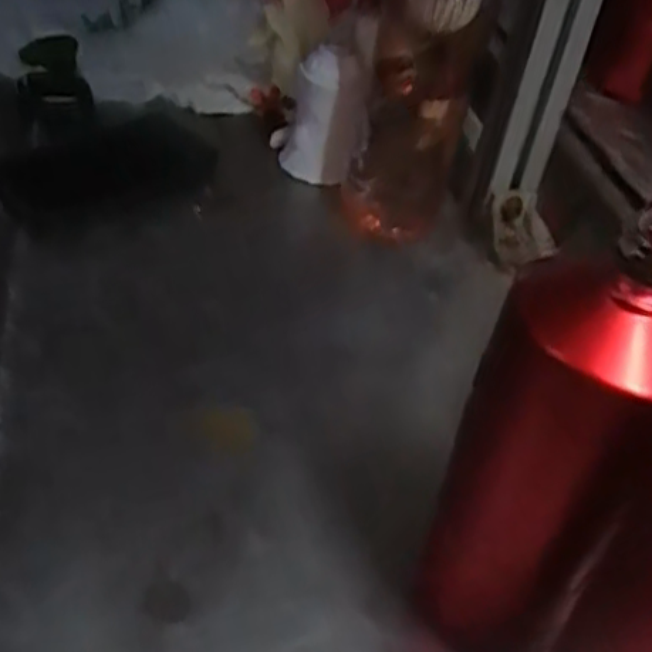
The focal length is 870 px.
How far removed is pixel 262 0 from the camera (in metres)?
0.857

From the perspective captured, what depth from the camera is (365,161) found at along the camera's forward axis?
69.4cm

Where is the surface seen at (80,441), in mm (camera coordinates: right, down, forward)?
(-131, 61, 467)

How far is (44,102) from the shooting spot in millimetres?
741

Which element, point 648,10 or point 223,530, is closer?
point 223,530

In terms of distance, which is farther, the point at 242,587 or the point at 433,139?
the point at 433,139

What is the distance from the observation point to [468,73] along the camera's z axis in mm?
676

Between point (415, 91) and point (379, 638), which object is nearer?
point (379, 638)

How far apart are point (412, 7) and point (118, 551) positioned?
1.432 ft

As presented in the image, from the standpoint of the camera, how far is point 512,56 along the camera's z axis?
2.224 feet

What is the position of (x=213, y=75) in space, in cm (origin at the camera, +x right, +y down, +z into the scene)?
(-10.9, -24.2, 83.8)

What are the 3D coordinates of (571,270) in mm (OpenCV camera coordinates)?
(98, -22, 350)

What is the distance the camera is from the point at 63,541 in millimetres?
423

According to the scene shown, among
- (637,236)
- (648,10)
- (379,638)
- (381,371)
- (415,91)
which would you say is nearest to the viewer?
(637,236)

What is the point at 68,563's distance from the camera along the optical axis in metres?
0.414

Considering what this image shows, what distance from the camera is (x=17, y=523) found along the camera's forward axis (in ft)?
1.392

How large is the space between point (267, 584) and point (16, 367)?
186mm

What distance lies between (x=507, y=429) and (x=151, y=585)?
0.591 feet

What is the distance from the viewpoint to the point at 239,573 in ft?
1.398

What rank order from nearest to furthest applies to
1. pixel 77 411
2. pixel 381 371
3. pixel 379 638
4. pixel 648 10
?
pixel 379 638, pixel 77 411, pixel 381 371, pixel 648 10

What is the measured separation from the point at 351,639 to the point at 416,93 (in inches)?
16.52

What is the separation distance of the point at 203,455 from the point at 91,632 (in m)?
0.128

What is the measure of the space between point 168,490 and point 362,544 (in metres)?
0.107
